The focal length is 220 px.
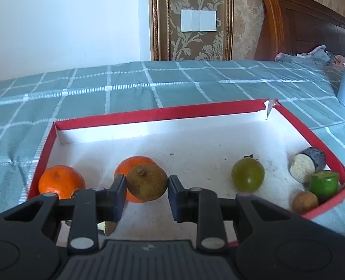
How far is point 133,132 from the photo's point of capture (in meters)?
0.28

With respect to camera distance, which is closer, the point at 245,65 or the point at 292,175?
the point at 292,175

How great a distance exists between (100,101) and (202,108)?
19.2 cm

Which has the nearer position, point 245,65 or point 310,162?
point 310,162

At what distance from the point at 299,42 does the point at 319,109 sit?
99.6 cm

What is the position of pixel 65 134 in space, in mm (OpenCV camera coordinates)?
(-135, -6, 262)

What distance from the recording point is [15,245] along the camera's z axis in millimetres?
50

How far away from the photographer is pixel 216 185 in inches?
8.91

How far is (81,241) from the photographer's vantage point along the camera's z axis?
6.1cm

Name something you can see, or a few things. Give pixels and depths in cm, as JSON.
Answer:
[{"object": "orange", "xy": [61, 182], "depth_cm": 17.2}, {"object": "red box", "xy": [160, 114], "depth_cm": 28.8}, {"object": "checked cloth", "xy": [4, 115], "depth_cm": 33.0}, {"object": "small brown fruit", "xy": [306, 202], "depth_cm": 17.6}, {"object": "green tomato", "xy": [247, 175], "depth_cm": 20.4}]

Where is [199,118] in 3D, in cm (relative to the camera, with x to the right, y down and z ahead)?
(3.6, -2.8, 30.2)

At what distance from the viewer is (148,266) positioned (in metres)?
0.05

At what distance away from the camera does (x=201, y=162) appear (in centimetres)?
25.4

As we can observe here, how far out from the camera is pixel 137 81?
46.2cm

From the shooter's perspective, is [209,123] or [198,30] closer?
[209,123]

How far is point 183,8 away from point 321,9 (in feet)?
4.26

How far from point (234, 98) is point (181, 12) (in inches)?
20.75

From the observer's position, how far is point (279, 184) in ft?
0.74
